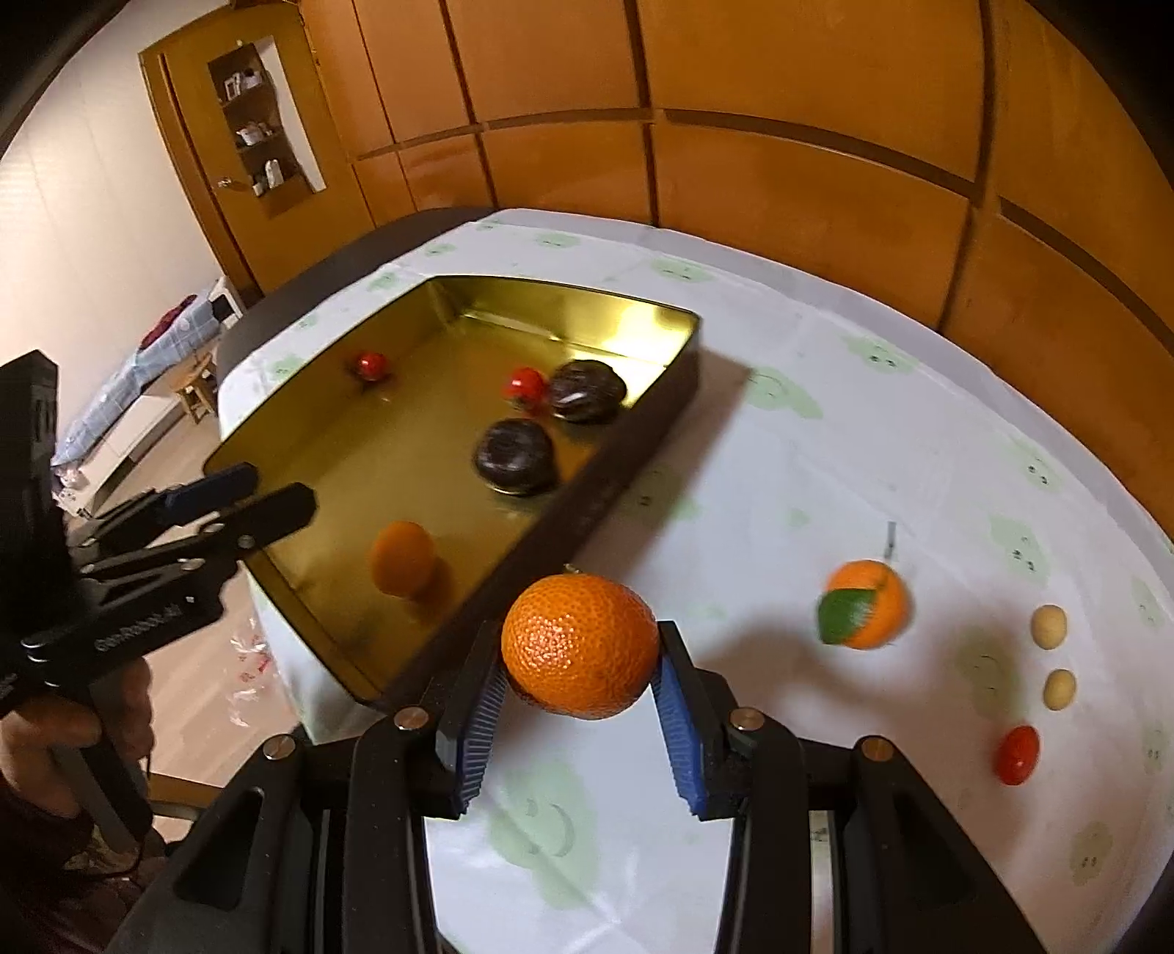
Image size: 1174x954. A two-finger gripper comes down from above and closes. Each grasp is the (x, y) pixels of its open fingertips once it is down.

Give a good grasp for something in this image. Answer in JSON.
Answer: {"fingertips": [[373, 611], [453, 534]]}

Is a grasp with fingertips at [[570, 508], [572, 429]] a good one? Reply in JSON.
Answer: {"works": false, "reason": "slips"}

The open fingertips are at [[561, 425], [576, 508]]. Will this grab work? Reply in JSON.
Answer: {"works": false, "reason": "slips"}

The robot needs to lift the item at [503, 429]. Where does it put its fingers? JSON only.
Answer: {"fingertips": [[464, 492], [573, 450]]}

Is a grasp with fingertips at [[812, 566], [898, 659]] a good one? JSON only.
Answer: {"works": true}

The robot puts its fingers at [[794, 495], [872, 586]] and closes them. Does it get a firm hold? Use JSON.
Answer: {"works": false, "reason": "finger_hits_object"}

